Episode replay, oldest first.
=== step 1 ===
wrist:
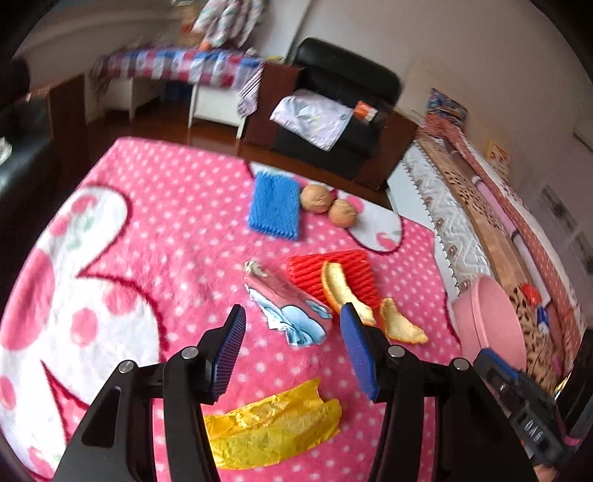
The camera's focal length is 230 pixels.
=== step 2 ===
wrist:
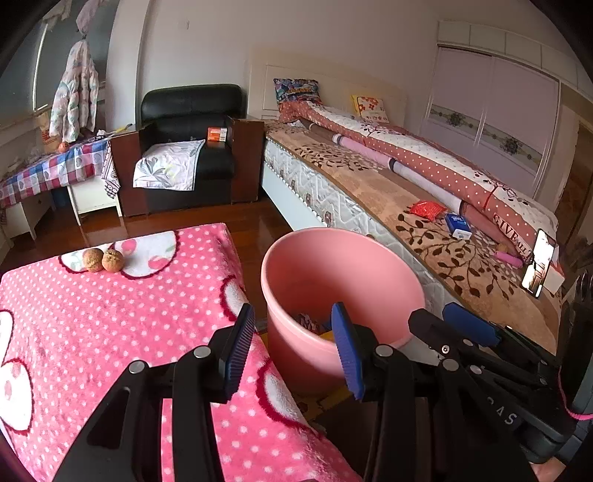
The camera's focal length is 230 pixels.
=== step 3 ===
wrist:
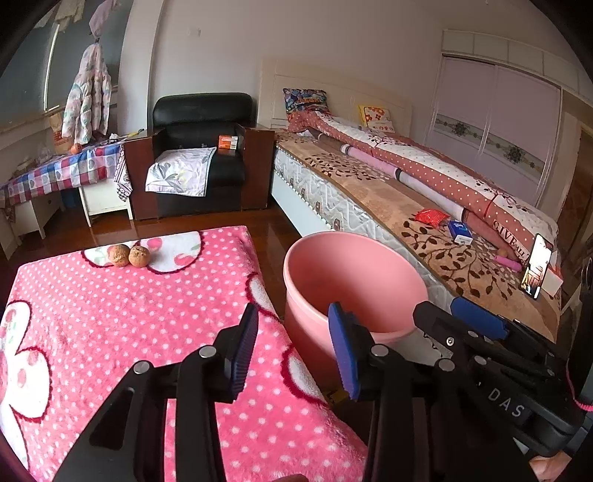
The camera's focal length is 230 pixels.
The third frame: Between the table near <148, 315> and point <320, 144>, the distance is 127.6 cm.
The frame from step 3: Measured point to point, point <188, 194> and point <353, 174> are 91.9 cm apart.
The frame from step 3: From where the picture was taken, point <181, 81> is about 130.0 cm away.
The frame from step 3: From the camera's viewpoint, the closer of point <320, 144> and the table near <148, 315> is the table near <148, 315>.
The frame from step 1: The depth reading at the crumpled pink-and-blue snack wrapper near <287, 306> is 15.8 cm.
